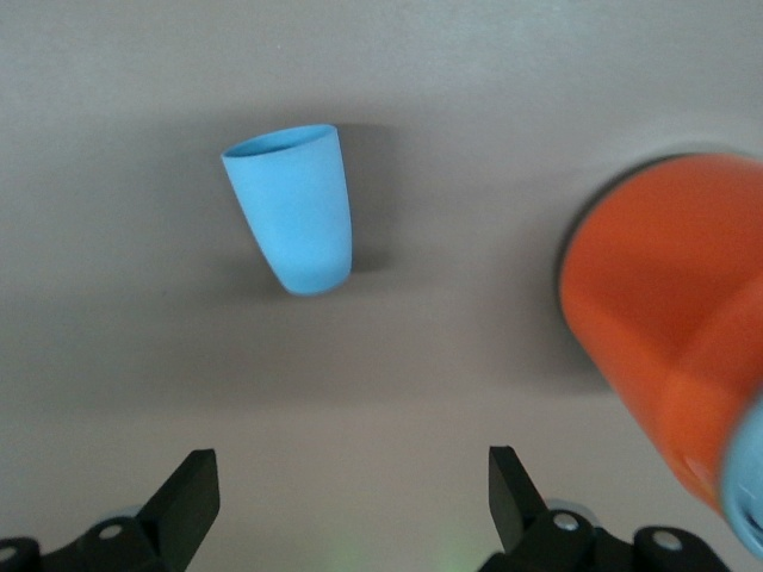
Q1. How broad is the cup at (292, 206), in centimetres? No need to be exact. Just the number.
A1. 7

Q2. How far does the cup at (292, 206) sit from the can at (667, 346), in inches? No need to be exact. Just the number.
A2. 9

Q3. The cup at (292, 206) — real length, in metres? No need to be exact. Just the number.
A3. 0.12

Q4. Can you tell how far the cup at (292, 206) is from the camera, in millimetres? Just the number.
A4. 303

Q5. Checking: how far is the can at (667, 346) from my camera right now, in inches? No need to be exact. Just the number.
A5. 9

